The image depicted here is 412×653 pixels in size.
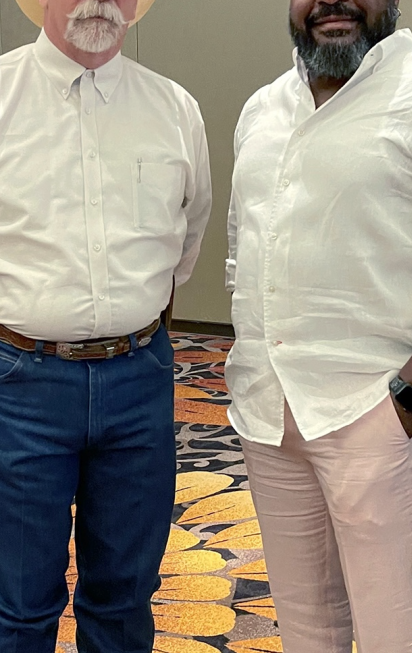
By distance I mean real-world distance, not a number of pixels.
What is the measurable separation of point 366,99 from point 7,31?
5.75 m

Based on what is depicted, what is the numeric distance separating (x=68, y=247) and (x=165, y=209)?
0.22 meters

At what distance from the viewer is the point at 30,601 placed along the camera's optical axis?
186 cm

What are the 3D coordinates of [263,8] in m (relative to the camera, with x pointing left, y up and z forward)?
(-0.34, 1.86, 6.06)

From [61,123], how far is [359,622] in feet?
3.35

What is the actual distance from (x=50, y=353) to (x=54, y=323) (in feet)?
0.20

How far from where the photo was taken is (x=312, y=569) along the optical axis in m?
1.93

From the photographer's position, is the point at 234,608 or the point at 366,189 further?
the point at 234,608

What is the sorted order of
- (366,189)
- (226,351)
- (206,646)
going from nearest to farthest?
(366,189)
(206,646)
(226,351)

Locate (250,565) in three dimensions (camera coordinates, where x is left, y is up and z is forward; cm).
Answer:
(-14, -73, 314)

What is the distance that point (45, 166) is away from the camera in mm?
1811

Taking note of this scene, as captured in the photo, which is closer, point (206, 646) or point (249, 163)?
point (249, 163)

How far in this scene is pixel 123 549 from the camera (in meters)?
1.91

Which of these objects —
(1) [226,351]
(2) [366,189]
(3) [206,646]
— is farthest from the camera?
(1) [226,351]

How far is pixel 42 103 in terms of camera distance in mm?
1845

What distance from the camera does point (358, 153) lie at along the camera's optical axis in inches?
67.5

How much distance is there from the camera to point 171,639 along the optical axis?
2.70 metres

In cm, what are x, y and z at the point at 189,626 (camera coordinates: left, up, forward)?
(4, -81, 277)

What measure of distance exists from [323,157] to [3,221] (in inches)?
22.6

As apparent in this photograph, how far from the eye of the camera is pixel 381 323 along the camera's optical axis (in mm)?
1733

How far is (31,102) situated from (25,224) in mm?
226

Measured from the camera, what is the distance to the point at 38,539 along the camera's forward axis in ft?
6.02

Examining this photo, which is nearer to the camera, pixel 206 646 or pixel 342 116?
pixel 342 116
